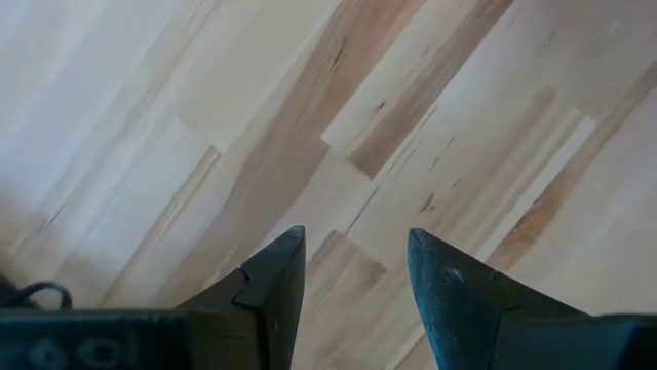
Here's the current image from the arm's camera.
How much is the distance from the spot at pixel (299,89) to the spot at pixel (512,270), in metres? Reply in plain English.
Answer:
approx 0.181 m
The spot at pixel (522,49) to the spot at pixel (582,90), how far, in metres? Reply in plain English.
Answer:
0.045 m or so.
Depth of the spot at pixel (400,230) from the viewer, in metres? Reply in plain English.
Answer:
0.216 m from the camera.
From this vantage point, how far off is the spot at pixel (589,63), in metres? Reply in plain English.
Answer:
0.203 m.
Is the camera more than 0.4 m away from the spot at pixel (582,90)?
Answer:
No.
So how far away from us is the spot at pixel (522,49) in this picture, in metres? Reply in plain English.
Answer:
That's 0.206 m.
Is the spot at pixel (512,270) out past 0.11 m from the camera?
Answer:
Yes.
